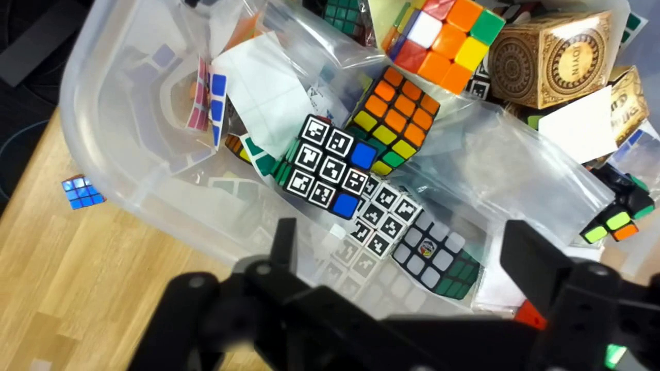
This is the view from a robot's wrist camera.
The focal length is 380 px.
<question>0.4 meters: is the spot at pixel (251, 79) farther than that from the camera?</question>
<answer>No.</answer>
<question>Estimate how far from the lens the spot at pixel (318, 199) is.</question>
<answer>~27.3 centimeters.</answer>
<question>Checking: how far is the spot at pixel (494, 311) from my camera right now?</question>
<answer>~31.9 centimeters.</answer>
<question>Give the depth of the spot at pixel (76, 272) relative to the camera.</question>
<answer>~40.5 centimeters.</answer>
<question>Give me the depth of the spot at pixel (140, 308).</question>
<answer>~43.0 centimeters.</answer>
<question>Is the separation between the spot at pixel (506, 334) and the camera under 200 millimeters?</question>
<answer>Yes.</answer>
